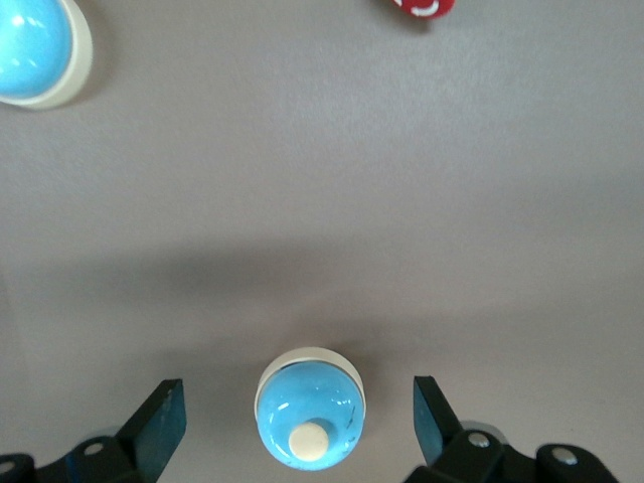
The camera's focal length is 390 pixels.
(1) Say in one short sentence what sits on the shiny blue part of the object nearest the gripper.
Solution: A small round cream-white knob sits on the shiny blue part.
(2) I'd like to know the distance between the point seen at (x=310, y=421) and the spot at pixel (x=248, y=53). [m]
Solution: 0.188 meters
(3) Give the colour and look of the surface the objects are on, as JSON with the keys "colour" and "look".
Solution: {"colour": "grey", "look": "plain and smooth, with soft shadows"}
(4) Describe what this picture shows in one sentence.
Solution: Two black gripper fingers reach in from the bottom near a round blue object with a cream rim, with a similar blue object partly visible at the top left and a bit of a red-and-white object at the top edge.
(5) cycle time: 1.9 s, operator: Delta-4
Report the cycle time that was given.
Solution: 1.9 s
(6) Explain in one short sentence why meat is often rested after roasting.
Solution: Resting lets the juices settle back into the meat so that fewer run out when it is cut.
